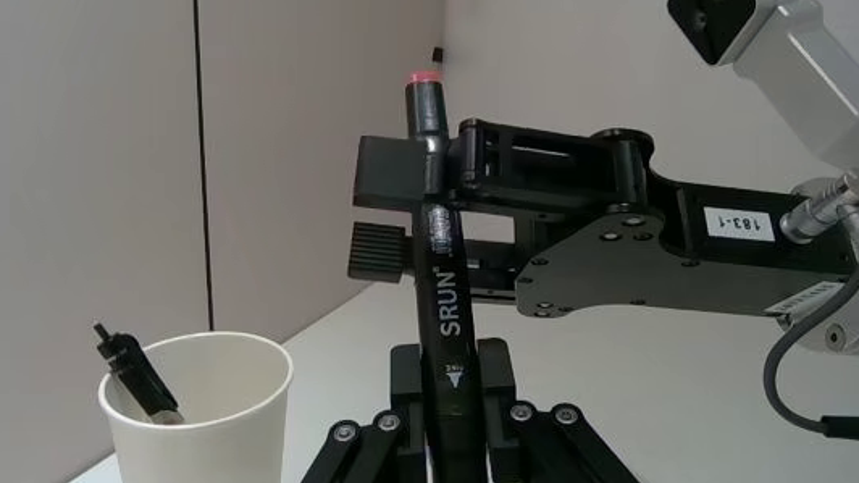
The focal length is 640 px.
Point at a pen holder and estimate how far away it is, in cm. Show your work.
Position in the image: (199, 477)
Endpoints: (113, 441), (283, 441)
Apparent span = 283 − 113 = 170 px
True span ≈ 7.3 cm
Distance = focal length × true span ÷ apparent span = 640 × 7.3 ÷ 170 = 27.5 cm
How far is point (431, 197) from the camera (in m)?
0.168
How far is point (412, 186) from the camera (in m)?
0.168
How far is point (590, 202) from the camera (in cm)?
16.4
